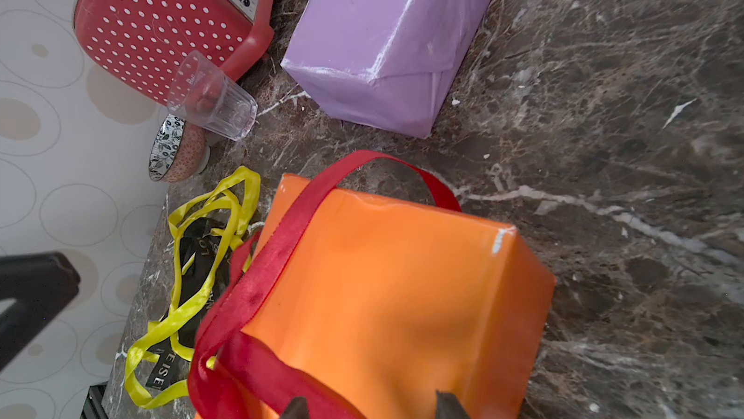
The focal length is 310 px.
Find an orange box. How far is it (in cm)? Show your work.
Position in the image: (405, 307)
Opposite edges: (360, 411), (480, 218)
Apparent size = √((480 - 360)² + (411 - 218)²) = 227 px
True size ≈ 7.8 cm
Depth = focal length × true size / apparent size = 310 × 7.8 / 227 = 10.7 cm
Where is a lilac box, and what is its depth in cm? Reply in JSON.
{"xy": [393, 14], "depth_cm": 21.0}
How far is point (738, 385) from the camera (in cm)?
13.5
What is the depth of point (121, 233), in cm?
60.7
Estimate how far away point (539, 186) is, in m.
0.203
